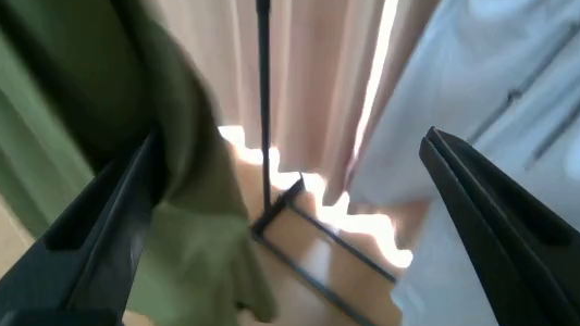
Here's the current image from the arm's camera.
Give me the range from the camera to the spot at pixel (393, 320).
~1049 mm
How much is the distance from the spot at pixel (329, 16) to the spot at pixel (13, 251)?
~1201 mm
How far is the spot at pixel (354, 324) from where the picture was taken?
~1048 mm
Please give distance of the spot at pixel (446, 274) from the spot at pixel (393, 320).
~508 mm
